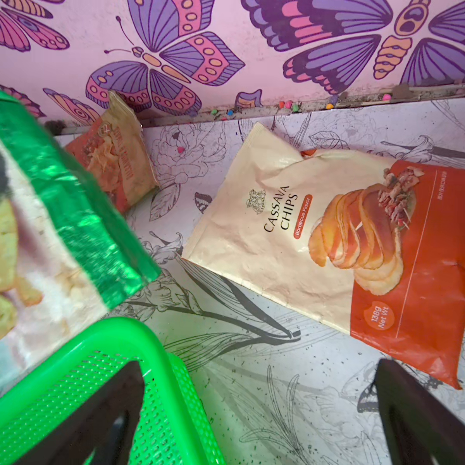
how much further forward from fingertips to the basket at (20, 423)
Answer in a sentence. The along-axis distance from the fingertips to the basket works out to 8.9 cm.
How far to the left or right of where the gripper is pointing is the basket? Answer in a sentence. The TCP must translate sideways to align with the basket, by 24.4 cm left.
Which direction along the image's vertical axis must the gripper shift to point at the basket? Answer in a sentence. Judging by the wrist camera, the tool tip reaches alignment with the basket by moving down.
